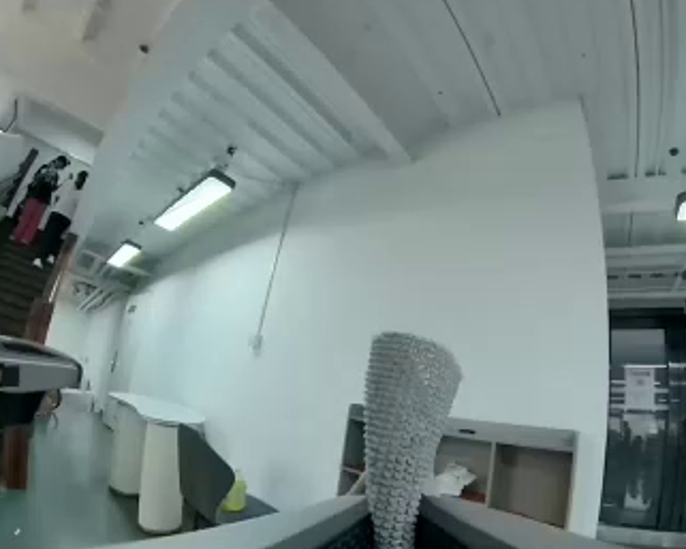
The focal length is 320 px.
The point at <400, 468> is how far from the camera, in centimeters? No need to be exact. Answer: around 8 cm
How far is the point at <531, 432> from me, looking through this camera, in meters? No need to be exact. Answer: around 0.86 m
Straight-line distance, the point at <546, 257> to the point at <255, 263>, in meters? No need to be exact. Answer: around 2.02 m
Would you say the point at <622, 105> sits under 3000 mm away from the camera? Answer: yes
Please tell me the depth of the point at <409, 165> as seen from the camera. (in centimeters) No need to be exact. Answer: around 182 cm
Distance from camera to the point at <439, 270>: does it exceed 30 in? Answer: yes
